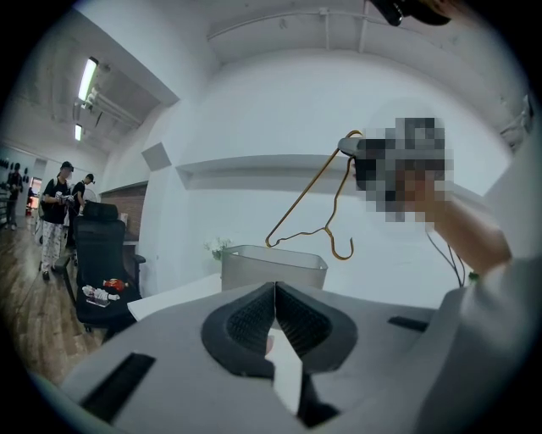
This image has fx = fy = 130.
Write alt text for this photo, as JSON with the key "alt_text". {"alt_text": "Fisheye view over a gripper's dark jaws, with a gold-coloured hanger held above a translucent bin in a white room."}
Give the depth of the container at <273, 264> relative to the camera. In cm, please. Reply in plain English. 35.2 centimetres from the camera.
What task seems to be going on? Handling a clothes hanger with hand-held grippers
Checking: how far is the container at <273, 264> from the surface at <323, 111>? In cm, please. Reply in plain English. Just about 87.2 centimetres.
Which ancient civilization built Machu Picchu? Machu Picchu was built by the Inca in the 15th century.
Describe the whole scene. A fisheye camera looks past a gripper's dark jaws into a bright, white-walled room. A gold-coloured clothes hanger is held up near a greyish translucent bin, beside an arm whose hand area is pixelated. On the left are a black office chair, a wooden-looking floor and people wearing dark tops and caps.
